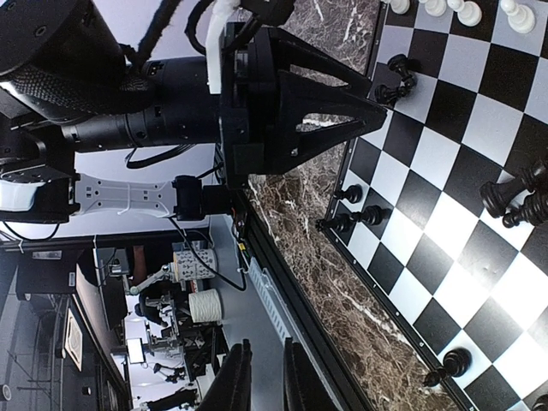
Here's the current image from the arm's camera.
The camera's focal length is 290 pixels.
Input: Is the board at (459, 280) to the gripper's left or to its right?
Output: I'd say right.
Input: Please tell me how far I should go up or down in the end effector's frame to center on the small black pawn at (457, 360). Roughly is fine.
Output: Move the gripper 6 cm down.
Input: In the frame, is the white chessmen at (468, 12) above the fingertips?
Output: Yes.
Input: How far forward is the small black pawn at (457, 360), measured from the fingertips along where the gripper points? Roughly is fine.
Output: It's 2 cm.
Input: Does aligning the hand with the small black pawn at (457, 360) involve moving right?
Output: Yes
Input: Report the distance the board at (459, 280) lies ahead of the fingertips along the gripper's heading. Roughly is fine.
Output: About 5 cm.
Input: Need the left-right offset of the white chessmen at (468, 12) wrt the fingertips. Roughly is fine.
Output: Best guess: 11 cm right.
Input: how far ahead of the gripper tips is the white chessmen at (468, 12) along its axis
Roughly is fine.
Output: It's 9 cm.
